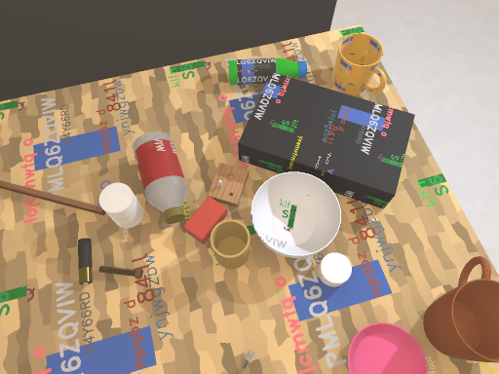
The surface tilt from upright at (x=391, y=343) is 90°.
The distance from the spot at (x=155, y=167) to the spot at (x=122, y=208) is 78 mm.
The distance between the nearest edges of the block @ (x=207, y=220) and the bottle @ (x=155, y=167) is 7 mm.
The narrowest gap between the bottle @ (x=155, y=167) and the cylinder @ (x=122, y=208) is 13 mm.
